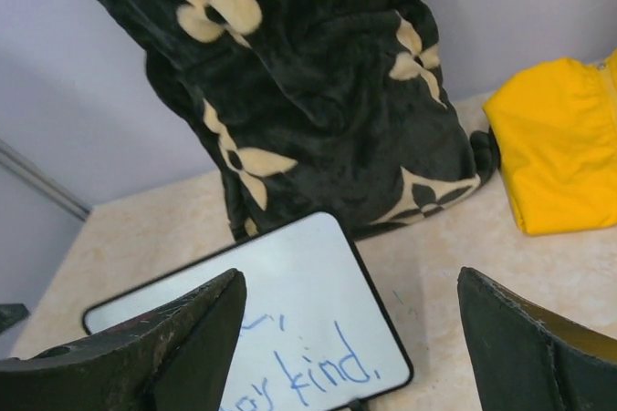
[INFO] jaw tips to the whiteboard at (320, 357) forward along the gripper's axis: 74mm
[INFO] sideways offset of the whiteboard at (320, 357) from fingertips: 39mm to the left
